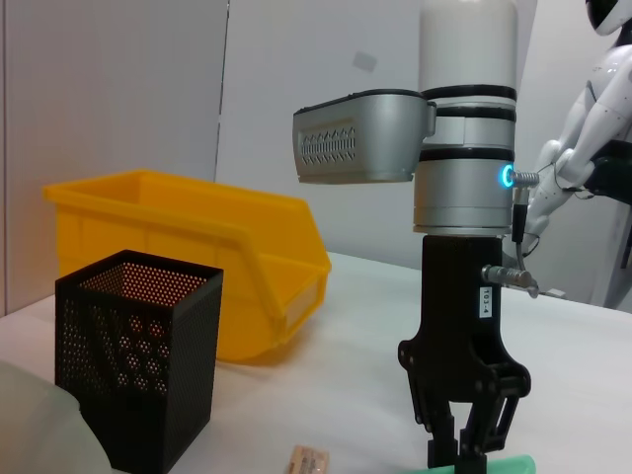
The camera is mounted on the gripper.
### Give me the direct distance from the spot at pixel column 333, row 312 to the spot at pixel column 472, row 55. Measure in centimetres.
37.9

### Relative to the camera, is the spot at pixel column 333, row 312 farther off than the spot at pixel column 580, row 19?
no

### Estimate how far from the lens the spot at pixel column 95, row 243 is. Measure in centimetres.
50.2

